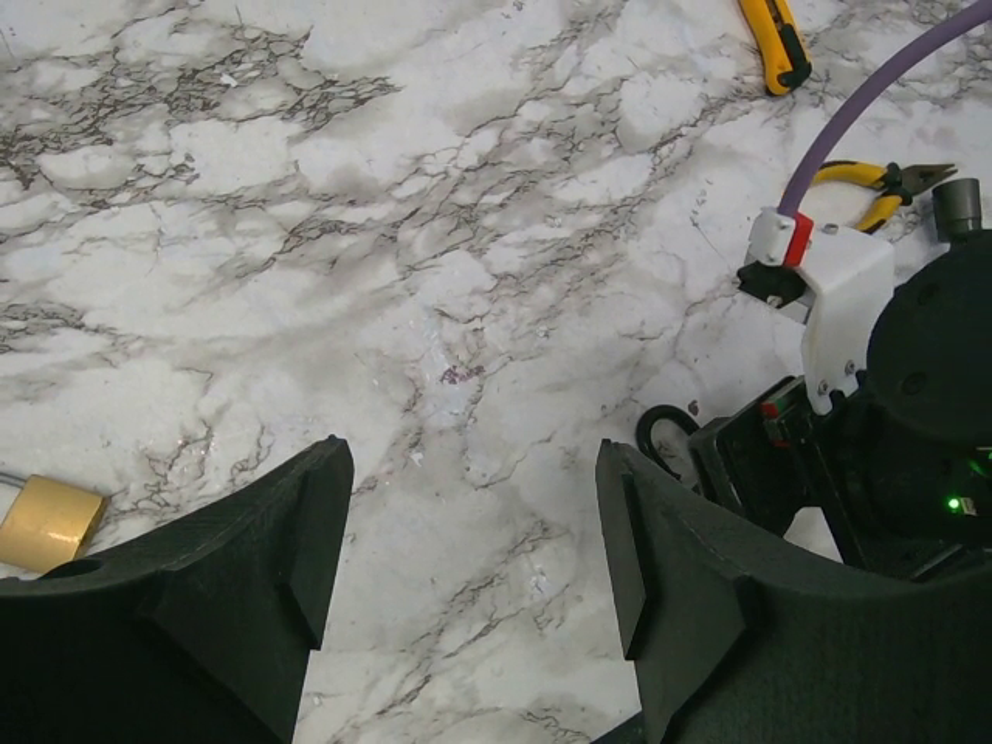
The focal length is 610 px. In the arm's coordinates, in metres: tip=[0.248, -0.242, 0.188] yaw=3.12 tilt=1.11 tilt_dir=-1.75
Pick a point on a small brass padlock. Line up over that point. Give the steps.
Small brass padlock: at (50, 526)
Where the gripper would land: (387, 484)
Gap right in the picture ≈ -0.143 m
Gap up in the picture ≈ -0.020 m
Picture right, in the arm's axes = (cos(yaw), sin(yaw)) = (cos(3.12), sin(3.12)) = (-1.000, 0.022)
Picture up, in the arm's axes = (-sin(yaw), cos(yaw)) = (-0.022, -1.000)
Move = gap right · picture right + gap up · picture up = -0.143 · (-1.000, 0.022) + (-0.020) · (-0.022, -1.000) = (0.143, 0.017) m
Goal = tip + move = (0.248, -0.242) + (0.143, 0.017) = (0.391, -0.225) m
Distance to move = √(0.143² + 0.017²) = 0.144 m
Lined up to begin with (within 0.02 m)? 0.144 ≥ 0.02, so no
